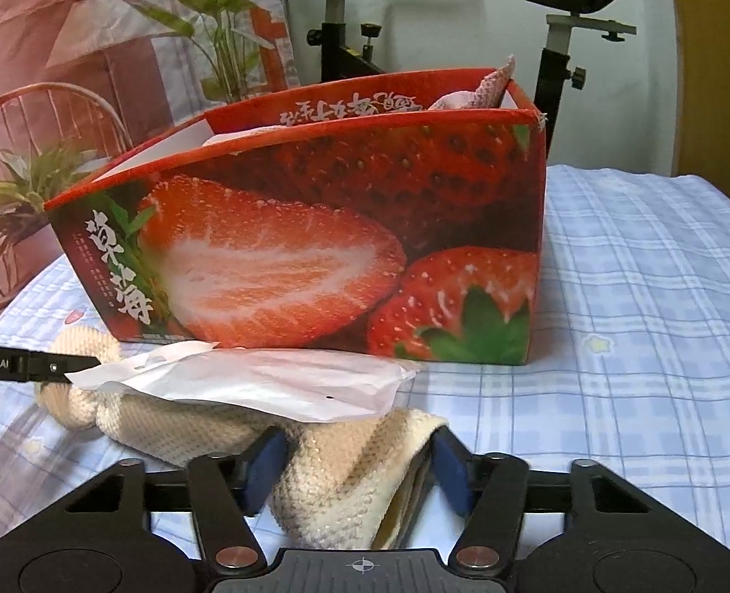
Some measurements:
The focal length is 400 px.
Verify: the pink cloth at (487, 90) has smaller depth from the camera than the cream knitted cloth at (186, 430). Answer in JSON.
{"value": false}

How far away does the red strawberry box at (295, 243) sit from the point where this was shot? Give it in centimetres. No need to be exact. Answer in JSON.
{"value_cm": 19}

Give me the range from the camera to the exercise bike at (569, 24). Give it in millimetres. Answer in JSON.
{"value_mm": 656}

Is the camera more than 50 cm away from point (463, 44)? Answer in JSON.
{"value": true}

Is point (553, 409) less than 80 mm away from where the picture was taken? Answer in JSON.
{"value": false}

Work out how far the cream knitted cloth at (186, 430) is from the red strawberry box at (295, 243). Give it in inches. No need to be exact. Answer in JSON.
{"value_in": 4}

